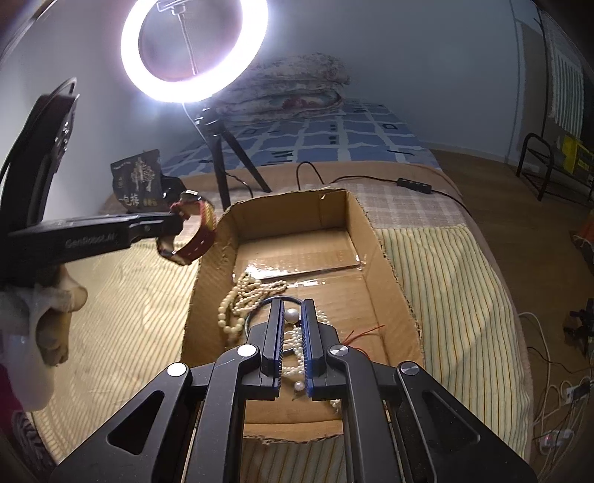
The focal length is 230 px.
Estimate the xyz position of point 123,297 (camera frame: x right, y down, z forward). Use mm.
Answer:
(-267, 80, 284)

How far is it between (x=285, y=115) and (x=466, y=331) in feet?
3.545

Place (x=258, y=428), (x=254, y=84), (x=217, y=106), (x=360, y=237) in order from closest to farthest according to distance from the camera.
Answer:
(x=258, y=428), (x=360, y=237), (x=254, y=84), (x=217, y=106)

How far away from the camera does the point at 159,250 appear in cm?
15.6

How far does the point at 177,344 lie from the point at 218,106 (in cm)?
110.5

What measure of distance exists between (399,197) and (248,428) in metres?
0.394

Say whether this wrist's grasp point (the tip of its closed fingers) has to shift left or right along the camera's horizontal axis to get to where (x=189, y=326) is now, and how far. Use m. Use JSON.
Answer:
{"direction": "left", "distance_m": 0.087}

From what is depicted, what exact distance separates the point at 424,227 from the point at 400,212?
49 mm

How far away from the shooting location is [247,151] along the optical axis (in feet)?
2.250

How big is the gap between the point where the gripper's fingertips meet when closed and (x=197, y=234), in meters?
0.081

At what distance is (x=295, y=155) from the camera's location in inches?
23.51

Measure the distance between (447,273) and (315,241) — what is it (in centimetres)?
17.8

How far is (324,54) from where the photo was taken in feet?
2.471

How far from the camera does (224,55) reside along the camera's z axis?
232 millimetres

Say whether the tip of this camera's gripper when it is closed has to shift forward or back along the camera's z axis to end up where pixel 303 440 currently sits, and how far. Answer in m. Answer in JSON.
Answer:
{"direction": "back", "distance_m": 0.032}

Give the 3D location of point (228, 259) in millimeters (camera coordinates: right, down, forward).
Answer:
(-80, 16, 281)

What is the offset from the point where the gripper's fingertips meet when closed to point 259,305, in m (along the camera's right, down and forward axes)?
(-0.037, 0.027, 0.113)

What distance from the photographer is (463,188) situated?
0.945 meters

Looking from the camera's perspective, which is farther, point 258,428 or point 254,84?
point 254,84

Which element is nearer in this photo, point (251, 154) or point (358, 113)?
point (251, 154)

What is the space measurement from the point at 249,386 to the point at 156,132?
104.6cm

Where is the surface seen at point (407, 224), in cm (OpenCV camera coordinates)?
(17.2, -3.3, 31.0)

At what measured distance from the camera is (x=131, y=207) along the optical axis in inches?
17.50

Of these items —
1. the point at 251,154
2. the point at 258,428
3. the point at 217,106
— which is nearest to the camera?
the point at 258,428

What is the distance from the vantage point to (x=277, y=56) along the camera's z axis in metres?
0.795

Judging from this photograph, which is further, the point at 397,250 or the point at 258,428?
the point at 397,250

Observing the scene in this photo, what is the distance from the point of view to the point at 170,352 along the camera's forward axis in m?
0.213
